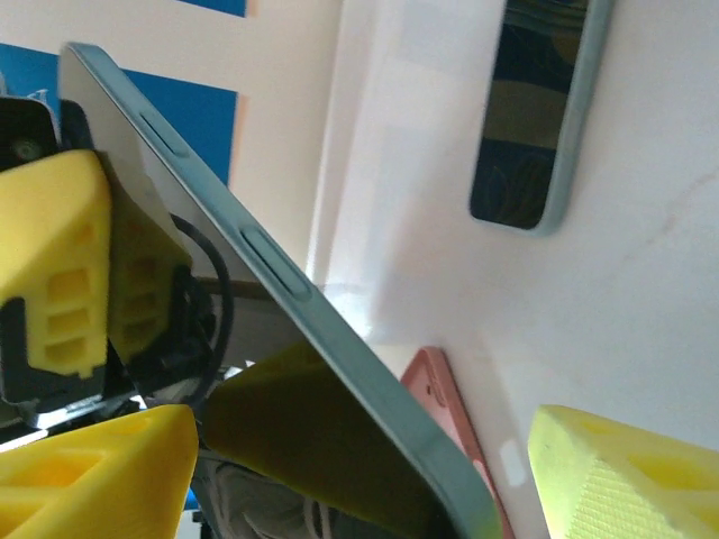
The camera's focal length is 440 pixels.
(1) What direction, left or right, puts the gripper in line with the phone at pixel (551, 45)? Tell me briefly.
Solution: For the phone at pixel (551, 45), it's right.
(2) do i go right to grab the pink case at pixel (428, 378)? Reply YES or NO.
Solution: YES
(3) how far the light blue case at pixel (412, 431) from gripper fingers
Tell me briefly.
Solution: Distance is 3.6cm.
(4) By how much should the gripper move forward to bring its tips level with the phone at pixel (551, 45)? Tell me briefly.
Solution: 18.4cm forward.
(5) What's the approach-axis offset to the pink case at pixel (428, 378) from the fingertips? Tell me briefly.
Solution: Roughly 18.6cm ahead of the tips.
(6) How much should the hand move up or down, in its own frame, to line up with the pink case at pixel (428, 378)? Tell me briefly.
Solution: It's 14.6cm down in the gripper's frame.
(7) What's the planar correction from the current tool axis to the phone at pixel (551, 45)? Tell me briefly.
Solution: You'd move 9.6cm right and 7.4cm up.
